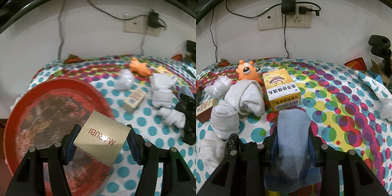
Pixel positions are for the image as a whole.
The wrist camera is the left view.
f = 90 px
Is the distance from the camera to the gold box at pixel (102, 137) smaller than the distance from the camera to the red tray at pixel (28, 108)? yep
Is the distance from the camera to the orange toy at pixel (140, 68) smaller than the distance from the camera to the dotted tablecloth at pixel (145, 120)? nope
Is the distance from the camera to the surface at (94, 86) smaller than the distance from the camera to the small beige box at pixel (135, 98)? nope
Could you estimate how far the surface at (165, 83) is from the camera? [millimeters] about 204 mm
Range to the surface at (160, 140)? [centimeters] about 15.5 cm
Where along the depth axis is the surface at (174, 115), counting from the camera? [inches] about 5.9 in
